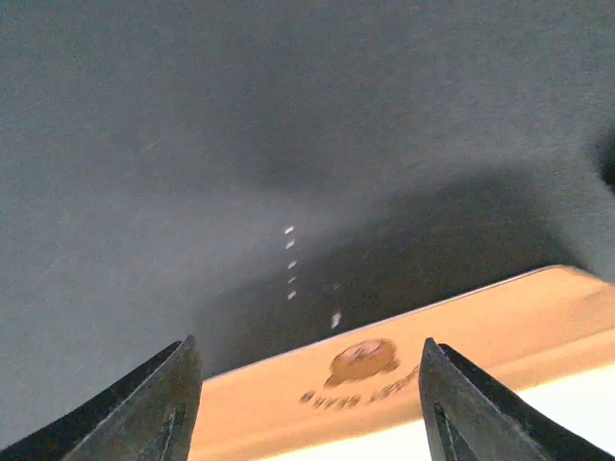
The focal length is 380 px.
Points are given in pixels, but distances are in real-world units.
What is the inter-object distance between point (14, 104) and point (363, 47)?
0.14m

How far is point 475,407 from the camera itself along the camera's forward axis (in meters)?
0.06

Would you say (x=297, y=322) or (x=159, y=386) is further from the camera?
(x=297, y=322)

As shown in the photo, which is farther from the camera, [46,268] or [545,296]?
[46,268]

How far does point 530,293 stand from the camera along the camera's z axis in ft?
0.42

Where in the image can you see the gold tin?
(403, 369)

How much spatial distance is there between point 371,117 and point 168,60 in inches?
3.03

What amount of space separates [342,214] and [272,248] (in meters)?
0.03

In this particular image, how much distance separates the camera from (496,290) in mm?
139

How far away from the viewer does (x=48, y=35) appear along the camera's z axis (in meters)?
0.14

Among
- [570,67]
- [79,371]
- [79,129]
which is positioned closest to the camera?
[570,67]

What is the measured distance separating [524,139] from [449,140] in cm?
2.5

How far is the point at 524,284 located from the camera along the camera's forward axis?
5.32 inches

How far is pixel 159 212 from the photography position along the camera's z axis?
15.1 cm

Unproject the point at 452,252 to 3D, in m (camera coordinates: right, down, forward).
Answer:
(0.054, 0.007, 0.140)

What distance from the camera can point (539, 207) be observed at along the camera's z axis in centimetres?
13.3

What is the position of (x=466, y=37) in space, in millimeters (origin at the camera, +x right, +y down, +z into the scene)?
(52, -65, 124)

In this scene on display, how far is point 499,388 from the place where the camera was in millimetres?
69
